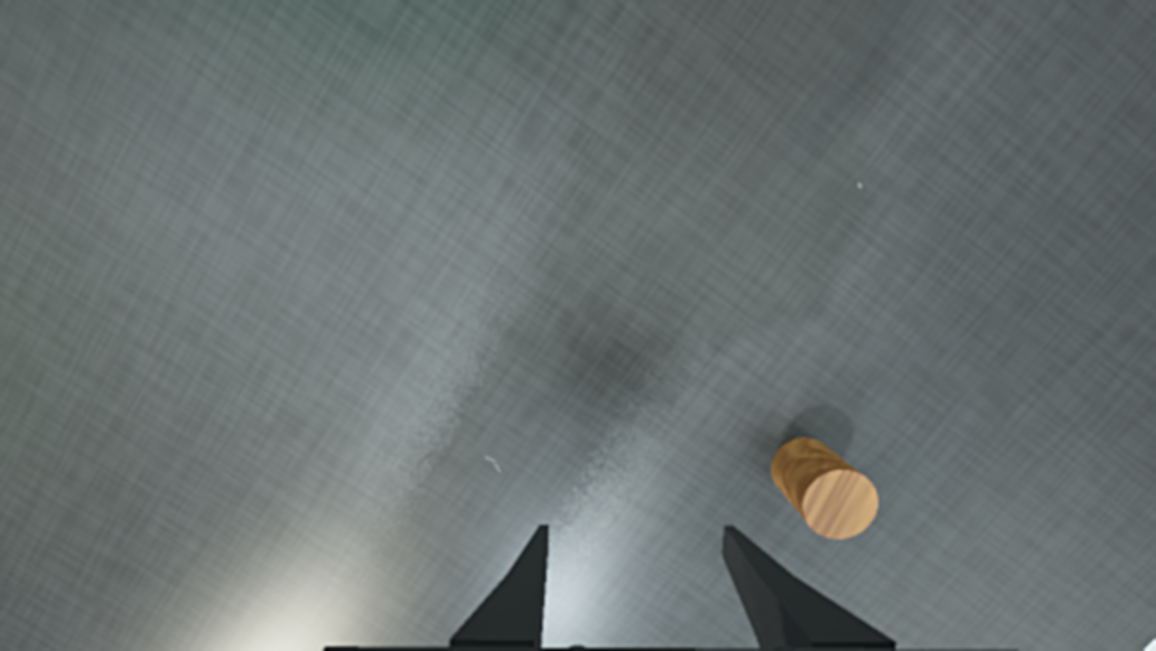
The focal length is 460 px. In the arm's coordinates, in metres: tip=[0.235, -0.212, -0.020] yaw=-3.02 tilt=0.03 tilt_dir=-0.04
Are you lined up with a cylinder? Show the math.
Cylinder: at (824, 489)
Where the gripper would land: (618, 432)
Gap right in the picture ≈ 0.077 m
Gap up in the picture ≈ -0.008 m
Picture right, in the arm's axes = (cos(yaw), sin(yaw)) = (cos(-3.02), sin(-3.02)) = (-0.993, -0.121)
Picture up, in the arm's axes = (-sin(yaw), cos(yaw)) = (0.121, -0.993)
Move = gap right × picture right + gap up × picture up = 0.077 × (-0.993, -0.121) + (-0.008) × (0.121, -0.993) = (-0.077, -0.001) m
Goal = tip + move = (0.235, -0.212) + (-0.077, -0.001) = (0.158, -0.213) m
Length of the move = √((-0.077)² + (-0.001)²) = 0.077 m
Lined up (within 0.02 m)? 0.077 ≥ 0.02, so no
